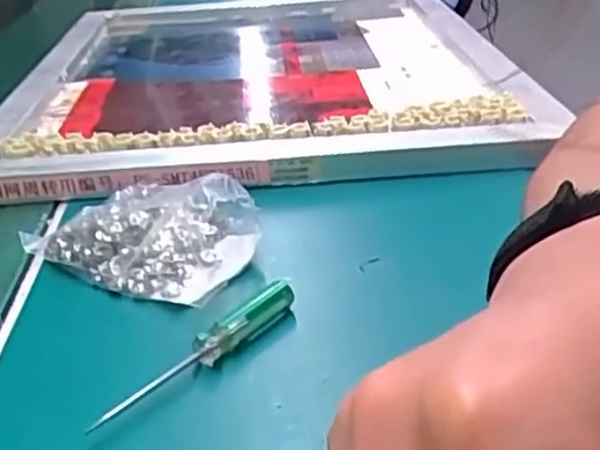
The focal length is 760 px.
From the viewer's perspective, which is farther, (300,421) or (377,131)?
(377,131)

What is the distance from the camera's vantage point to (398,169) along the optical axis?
19.08 inches

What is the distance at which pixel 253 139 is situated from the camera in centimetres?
50.2

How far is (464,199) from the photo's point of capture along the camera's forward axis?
488 millimetres

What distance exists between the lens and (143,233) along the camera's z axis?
16.11 inches

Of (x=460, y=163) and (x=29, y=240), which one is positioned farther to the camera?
(x=460, y=163)

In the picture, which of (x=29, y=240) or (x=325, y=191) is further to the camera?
(x=325, y=191)

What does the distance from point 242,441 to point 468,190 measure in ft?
0.865

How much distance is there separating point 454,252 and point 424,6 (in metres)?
0.446

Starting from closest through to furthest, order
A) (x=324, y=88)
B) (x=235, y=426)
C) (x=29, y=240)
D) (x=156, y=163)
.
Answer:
(x=235, y=426) → (x=29, y=240) → (x=156, y=163) → (x=324, y=88)

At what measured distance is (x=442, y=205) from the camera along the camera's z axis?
0.488 m

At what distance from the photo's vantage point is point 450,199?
48.9 cm

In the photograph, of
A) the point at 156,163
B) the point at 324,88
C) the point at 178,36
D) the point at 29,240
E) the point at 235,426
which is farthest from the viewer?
the point at 178,36

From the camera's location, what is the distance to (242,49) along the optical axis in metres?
0.772

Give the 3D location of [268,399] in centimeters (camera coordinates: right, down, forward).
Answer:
(-1.2, 7.0, 30.4)

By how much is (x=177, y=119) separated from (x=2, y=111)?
5.42 inches

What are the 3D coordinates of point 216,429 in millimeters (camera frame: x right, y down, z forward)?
(-32, 78, 289)

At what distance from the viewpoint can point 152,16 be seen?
2.836 ft

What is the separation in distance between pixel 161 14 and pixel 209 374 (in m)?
0.634

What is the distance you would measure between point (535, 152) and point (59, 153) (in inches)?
11.94

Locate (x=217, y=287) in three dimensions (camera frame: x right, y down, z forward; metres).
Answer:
(-0.040, 0.031, 0.374)

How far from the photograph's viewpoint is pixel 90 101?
2.017ft

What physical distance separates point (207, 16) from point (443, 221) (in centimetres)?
49.7
